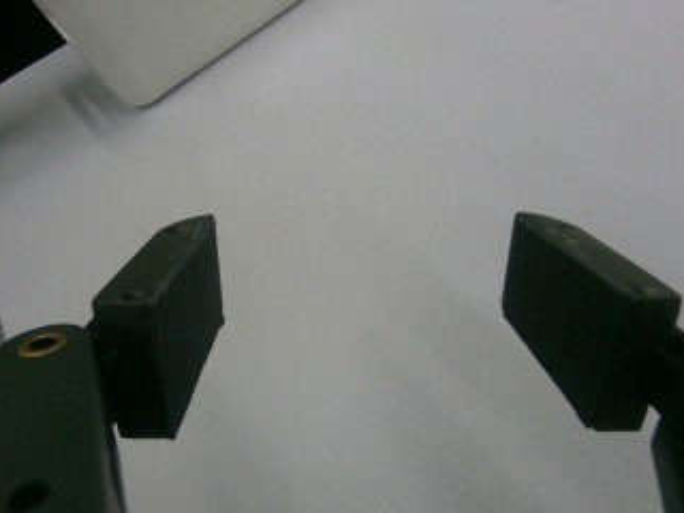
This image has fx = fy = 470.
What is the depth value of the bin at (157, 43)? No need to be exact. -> Around 13 inches.
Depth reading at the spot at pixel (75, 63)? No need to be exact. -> Looks like 18 inches.
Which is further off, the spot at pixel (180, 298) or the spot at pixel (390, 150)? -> The spot at pixel (390, 150) is more distant.
